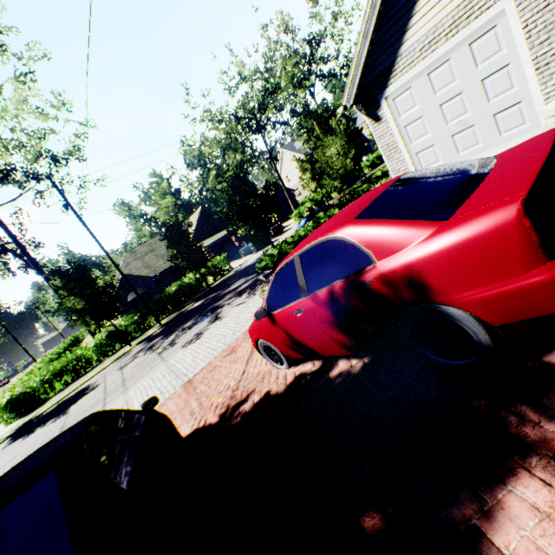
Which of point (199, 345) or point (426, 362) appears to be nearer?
point (426, 362)

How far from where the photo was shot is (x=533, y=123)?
6.96m

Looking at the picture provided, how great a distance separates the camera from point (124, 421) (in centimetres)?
303

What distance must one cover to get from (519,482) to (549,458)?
21cm

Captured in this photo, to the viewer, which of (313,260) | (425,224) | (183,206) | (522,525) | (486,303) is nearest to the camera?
(522,525)

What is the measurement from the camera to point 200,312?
56.8ft

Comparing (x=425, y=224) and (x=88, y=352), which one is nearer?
(x=425, y=224)

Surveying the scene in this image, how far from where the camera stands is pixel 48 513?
4.83 feet

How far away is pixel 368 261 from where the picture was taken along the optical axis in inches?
95.7

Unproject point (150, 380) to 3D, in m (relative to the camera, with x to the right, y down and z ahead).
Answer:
(-4.95, 4.00, 10.80)

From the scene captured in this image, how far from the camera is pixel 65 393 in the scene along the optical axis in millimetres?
17453

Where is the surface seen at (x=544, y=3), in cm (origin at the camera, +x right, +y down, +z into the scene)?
(562, -577, 585)

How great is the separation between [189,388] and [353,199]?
35.0 feet

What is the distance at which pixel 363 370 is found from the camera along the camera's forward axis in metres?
3.15

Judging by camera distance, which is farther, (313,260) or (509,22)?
(509,22)

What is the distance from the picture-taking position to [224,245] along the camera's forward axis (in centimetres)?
3772

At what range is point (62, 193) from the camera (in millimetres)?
18109

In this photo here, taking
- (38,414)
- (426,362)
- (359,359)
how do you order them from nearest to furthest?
(426,362) < (359,359) < (38,414)

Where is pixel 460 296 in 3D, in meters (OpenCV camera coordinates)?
(1.26, 0.13, 1.91)

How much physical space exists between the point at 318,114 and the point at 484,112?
1111 centimetres

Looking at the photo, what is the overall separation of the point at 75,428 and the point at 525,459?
320cm

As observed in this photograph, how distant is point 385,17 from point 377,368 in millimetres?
9720

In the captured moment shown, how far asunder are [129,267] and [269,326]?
34583 millimetres
